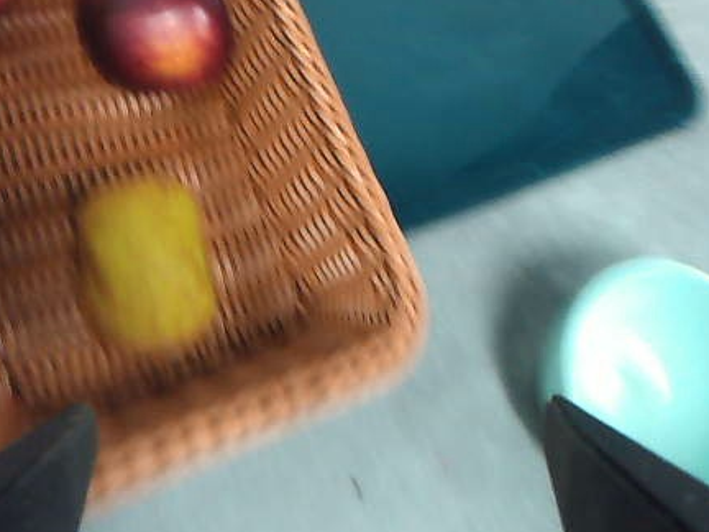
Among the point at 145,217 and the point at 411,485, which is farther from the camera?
the point at 411,485

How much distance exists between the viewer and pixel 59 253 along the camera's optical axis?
0.318 meters

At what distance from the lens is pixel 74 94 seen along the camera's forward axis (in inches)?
13.38

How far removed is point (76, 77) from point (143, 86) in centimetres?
4.4

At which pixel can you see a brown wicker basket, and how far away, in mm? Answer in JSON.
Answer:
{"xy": [327, 199], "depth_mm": 324}

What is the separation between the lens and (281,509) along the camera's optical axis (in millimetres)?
325

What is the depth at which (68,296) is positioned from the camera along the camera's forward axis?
0.314m

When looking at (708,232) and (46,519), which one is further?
(708,232)

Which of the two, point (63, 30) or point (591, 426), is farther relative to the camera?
point (63, 30)

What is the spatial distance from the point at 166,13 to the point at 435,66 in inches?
6.59

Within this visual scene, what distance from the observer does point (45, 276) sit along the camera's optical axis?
12.34 inches

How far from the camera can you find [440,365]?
36.8 cm

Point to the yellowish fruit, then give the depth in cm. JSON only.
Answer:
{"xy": [148, 263], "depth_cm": 28.3}

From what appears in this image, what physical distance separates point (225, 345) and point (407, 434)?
0.314ft

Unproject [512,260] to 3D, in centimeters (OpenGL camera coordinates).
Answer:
(8.4, 0.3, -39.8)

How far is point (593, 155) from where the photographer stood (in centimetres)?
43.2

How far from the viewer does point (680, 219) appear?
441 millimetres

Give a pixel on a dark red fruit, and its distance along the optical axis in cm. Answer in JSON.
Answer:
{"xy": [158, 17], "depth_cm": 30.4}

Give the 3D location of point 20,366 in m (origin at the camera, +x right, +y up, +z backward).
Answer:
(-0.136, -0.041, -0.301)

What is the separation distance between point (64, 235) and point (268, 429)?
129 mm
